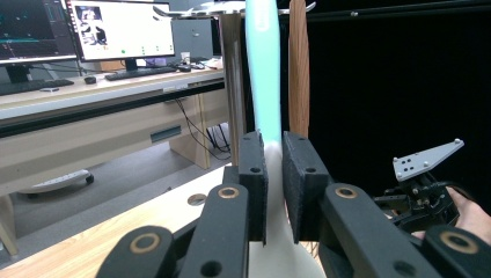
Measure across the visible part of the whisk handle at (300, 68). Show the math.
Physical size ≈ 1.7 cm
Endpoints: (288, 68), (308, 68)
Size in the image = 308 - 288 = 20 px
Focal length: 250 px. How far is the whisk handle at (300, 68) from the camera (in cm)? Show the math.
Distance = focal length · physical size / size in the image = 250 · 1.7 / 20 = 21.2 cm
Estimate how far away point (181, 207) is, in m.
0.591
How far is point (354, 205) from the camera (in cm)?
6.5
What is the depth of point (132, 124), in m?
1.484
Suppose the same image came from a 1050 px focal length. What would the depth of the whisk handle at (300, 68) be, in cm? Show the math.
Distance = focal length · physical size / size in the image = 1050 · 1.7 / 20 = 89.2 cm
